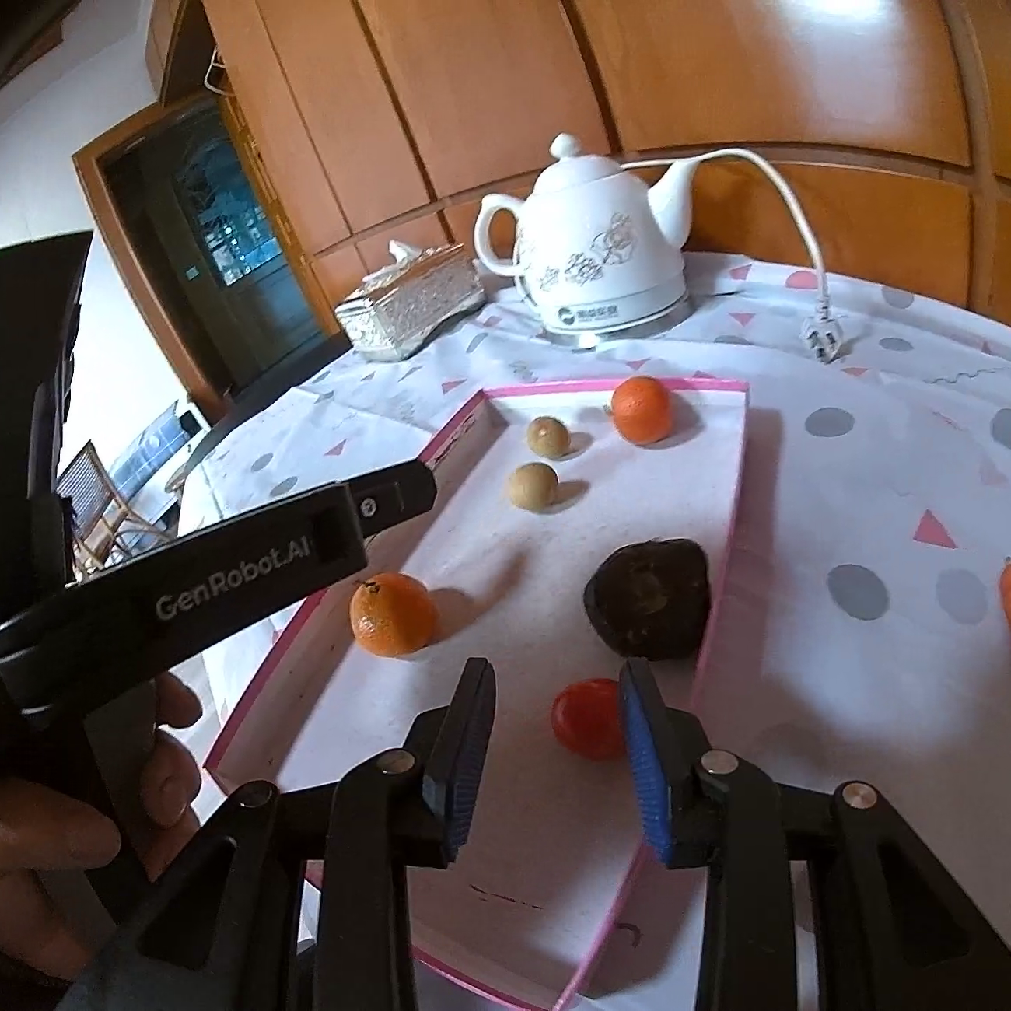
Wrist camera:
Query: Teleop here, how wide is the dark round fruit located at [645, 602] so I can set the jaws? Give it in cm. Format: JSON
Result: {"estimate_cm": 4.6}
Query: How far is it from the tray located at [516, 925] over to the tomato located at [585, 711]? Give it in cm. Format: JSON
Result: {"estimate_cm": 8.0}
